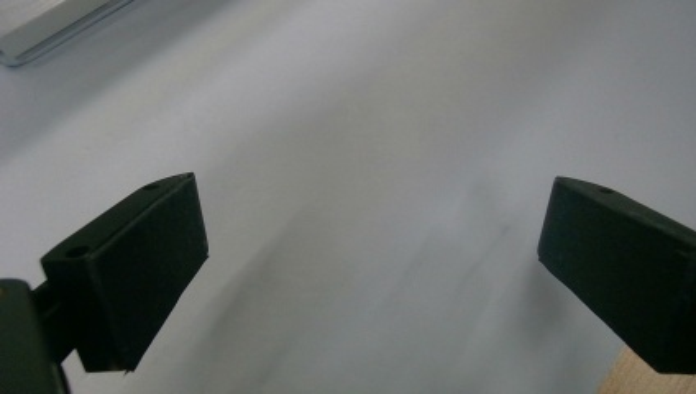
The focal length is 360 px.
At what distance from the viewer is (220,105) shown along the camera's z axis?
0.490ft

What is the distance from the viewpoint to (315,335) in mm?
108

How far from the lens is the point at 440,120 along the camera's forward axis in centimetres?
14.1

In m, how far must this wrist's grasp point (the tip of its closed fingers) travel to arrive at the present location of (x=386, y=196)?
0.016

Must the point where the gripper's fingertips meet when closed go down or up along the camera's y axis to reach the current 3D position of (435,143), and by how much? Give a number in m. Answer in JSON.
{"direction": "up", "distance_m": 0.022}

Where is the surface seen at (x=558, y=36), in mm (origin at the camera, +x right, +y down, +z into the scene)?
(93, -71, 157)

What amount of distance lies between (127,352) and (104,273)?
0.015 meters

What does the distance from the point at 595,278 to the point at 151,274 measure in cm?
9.2

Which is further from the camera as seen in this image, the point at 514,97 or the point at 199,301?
the point at 514,97

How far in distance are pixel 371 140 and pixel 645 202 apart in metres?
0.098

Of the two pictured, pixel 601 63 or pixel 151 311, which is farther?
pixel 601 63

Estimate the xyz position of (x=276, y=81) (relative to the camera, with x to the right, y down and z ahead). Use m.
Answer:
(-0.031, -0.050, 0.154)

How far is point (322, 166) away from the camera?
0.134 meters

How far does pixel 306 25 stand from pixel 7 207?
0.142 meters

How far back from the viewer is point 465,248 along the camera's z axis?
11.8 cm

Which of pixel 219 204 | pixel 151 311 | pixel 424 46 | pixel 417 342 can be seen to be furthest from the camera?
pixel 424 46

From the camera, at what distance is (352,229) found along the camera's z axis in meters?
0.122

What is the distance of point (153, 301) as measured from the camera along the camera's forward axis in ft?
0.225

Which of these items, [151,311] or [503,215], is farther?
[503,215]

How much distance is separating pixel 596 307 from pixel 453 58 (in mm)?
114

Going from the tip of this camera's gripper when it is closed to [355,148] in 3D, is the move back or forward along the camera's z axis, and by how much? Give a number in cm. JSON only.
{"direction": "forward", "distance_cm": 2.5}

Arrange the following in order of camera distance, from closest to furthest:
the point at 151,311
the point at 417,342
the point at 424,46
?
1. the point at 151,311
2. the point at 417,342
3. the point at 424,46

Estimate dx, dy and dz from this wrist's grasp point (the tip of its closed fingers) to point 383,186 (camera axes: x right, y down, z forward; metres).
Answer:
(0.003, -0.006, 0.017)

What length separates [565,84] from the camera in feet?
0.477

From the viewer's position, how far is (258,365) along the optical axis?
0.345 ft

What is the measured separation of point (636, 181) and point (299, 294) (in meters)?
0.124

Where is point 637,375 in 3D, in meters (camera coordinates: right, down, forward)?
(0.081, 0.050, 0.099)
